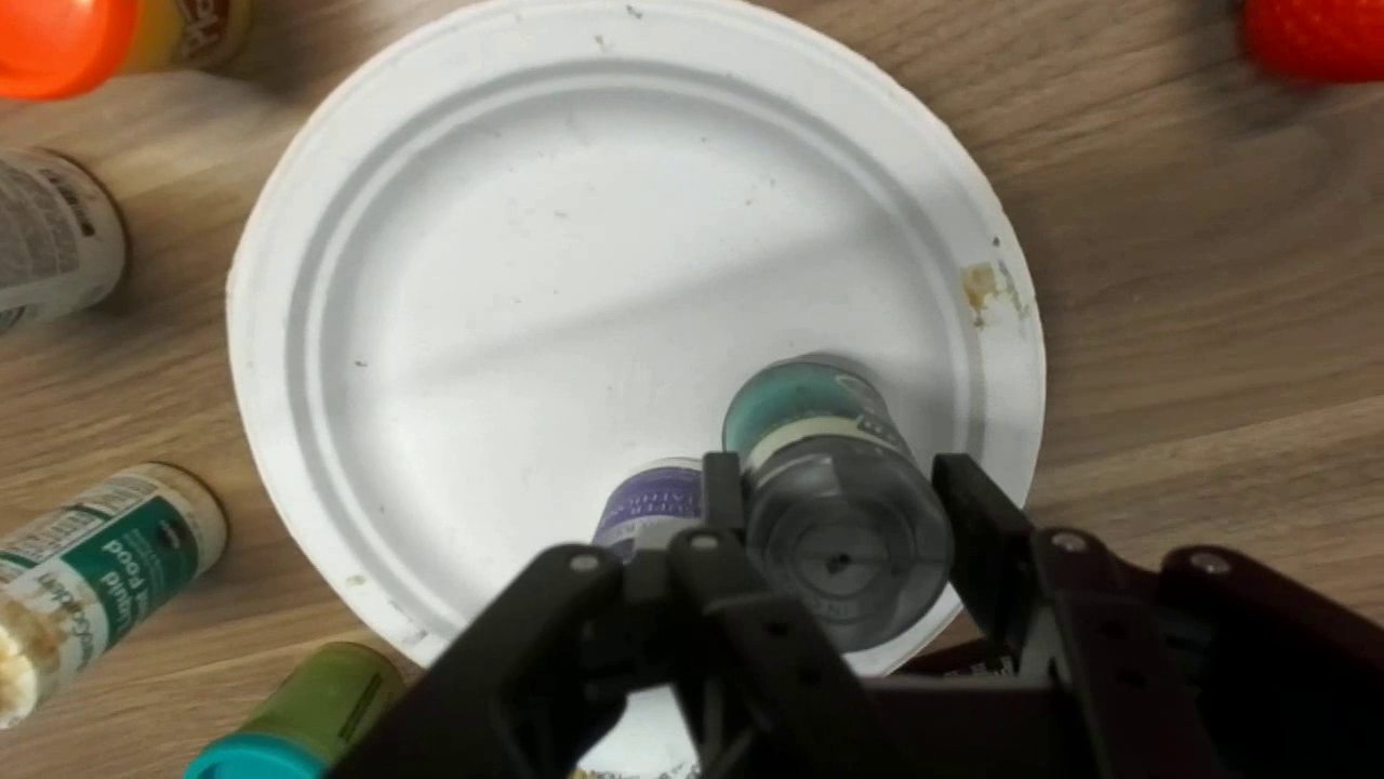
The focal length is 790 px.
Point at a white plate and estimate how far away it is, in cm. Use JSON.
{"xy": [612, 201], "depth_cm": 20.9}
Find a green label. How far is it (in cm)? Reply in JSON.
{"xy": [136, 558], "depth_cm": 22.7}
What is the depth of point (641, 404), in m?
0.230
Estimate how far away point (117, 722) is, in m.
0.303
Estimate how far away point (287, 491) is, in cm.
23.1
